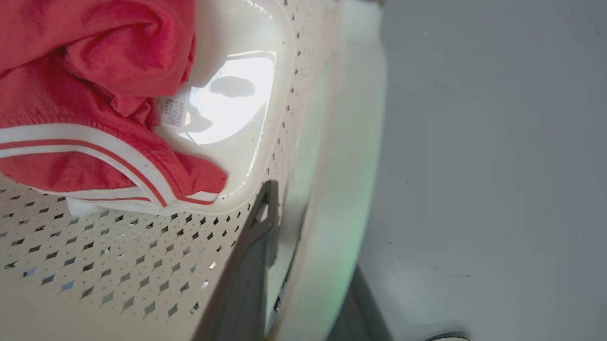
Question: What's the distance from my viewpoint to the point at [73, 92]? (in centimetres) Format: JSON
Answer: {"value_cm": 18.2}

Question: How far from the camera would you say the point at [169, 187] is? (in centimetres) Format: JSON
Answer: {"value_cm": 22.6}

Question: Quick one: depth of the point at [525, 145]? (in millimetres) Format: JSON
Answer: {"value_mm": 443}

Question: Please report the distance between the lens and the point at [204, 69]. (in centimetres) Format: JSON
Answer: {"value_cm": 24.0}

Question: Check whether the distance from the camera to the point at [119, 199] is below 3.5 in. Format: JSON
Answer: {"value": false}

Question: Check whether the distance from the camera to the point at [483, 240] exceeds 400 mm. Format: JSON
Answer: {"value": true}

